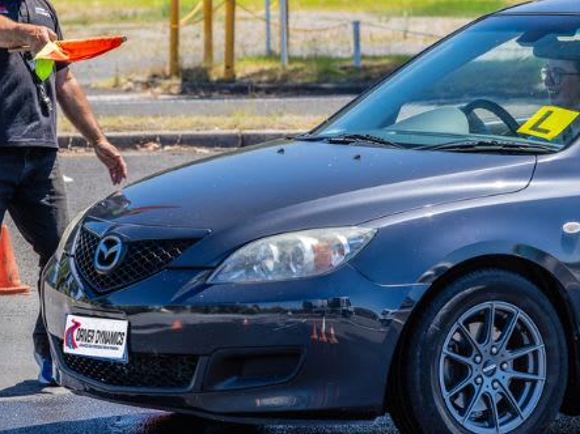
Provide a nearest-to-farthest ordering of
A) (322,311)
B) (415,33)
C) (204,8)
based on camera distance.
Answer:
1. (322,311)
2. (204,8)
3. (415,33)

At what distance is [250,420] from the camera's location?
35.7 ft

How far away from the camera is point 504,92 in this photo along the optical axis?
42.1ft

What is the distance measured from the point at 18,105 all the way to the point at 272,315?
319 cm

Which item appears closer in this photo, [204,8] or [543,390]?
[543,390]

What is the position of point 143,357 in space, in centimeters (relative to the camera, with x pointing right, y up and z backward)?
(-47, -45, -1110)

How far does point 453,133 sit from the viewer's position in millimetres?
12521

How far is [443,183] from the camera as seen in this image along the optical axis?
444 inches

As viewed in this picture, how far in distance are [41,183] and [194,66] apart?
34641mm

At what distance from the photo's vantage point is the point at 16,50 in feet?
43.8

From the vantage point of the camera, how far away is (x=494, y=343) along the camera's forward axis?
11228mm

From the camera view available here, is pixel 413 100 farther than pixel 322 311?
Yes

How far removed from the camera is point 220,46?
58.7 metres

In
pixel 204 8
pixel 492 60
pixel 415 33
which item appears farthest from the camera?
pixel 415 33

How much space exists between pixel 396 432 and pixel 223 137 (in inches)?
785

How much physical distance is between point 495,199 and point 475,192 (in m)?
0.07

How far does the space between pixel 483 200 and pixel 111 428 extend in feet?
7.21

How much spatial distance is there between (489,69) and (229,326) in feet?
8.95

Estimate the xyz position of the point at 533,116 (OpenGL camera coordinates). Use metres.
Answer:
(0.86, 0.35, -12.31)

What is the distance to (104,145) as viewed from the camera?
14366mm

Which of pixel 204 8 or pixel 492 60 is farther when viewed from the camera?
pixel 204 8

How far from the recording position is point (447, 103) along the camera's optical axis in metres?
13.1

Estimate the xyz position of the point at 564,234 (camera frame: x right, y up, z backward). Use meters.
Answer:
(0.89, -0.06, -11.30)
